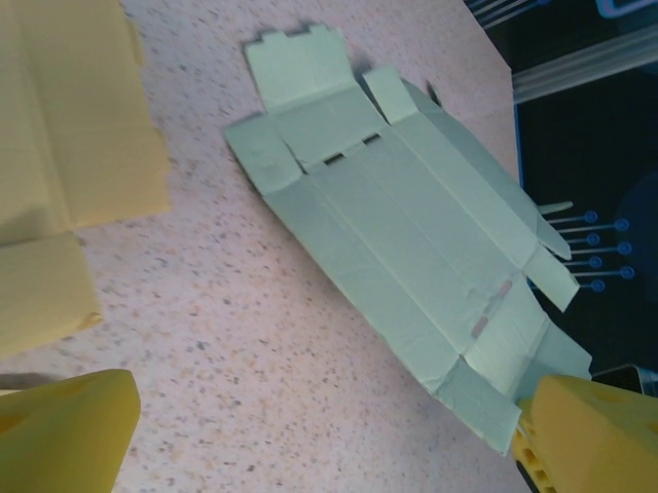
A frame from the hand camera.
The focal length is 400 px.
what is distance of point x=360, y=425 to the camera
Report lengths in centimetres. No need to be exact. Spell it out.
twenty-nine centimetres

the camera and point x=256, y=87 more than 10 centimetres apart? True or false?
true

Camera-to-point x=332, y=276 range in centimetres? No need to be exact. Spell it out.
twenty-three centimetres

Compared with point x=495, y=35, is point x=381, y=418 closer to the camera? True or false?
true

